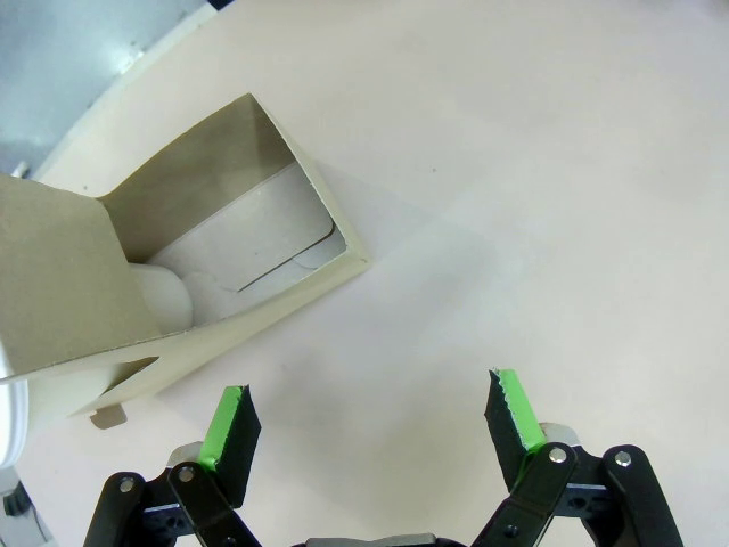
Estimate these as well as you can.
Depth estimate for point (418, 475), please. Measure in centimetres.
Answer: Its depth is about 23.1 cm.
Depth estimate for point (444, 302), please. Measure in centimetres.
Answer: Its depth is about 23.7 cm.
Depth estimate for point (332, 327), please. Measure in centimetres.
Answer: Its depth is about 24.5 cm.
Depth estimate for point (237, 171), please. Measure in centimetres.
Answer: Its depth is about 22.4 cm.
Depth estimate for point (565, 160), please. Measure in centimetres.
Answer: Its depth is about 23.3 cm.
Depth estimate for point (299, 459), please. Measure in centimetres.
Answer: Its depth is about 24.2 cm.
